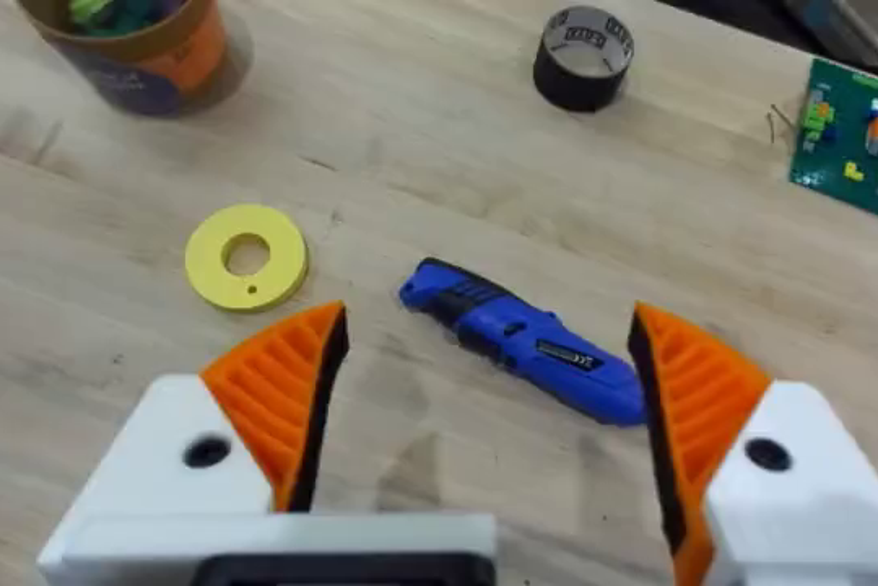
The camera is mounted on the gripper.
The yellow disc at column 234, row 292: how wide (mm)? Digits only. 90
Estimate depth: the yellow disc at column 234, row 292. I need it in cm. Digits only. 44.8
